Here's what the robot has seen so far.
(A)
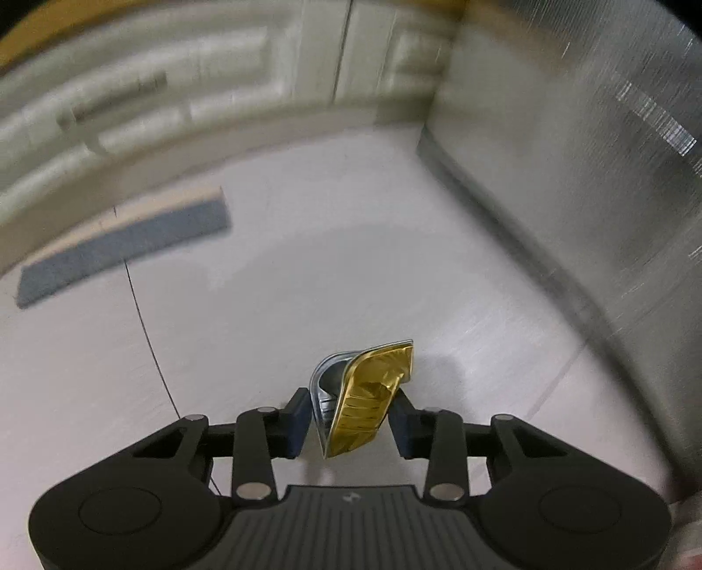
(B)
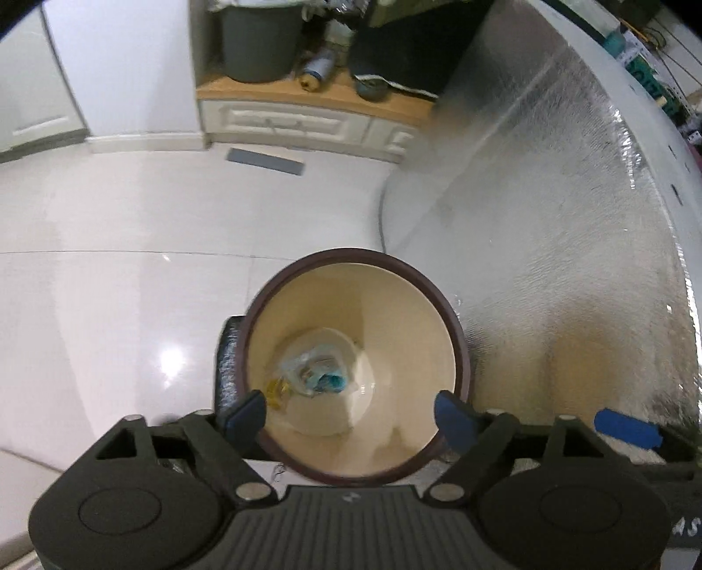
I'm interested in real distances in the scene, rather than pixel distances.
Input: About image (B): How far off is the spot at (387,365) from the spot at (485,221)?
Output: 25.8 centimetres.
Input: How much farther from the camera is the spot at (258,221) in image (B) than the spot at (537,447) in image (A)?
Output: 75.8 centimetres.
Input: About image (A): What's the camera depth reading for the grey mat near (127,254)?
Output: 24.4 centimetres.
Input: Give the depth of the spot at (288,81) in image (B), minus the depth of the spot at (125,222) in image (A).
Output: 42.6 centimetres.
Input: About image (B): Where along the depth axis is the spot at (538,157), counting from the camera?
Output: 31.4 centimetres.
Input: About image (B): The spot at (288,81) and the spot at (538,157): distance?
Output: 68.4 centimetres.
